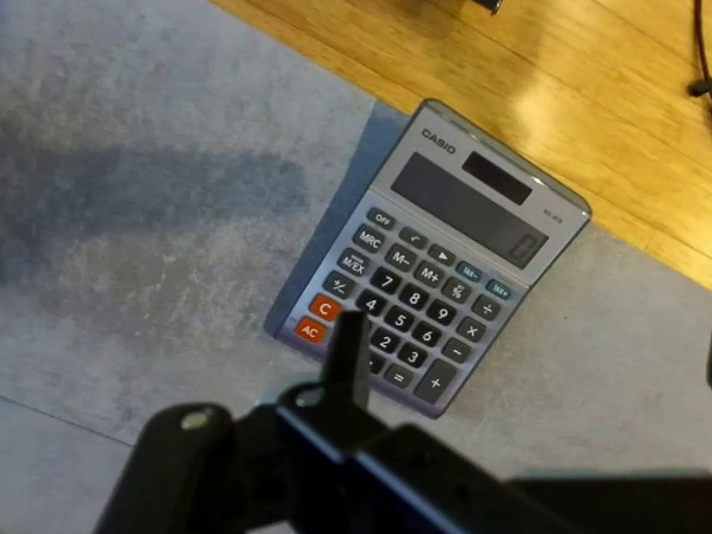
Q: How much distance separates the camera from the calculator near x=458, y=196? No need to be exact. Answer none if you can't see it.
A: 31 centimeters from the camera.
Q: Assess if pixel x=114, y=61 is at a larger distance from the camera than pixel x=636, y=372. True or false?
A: false
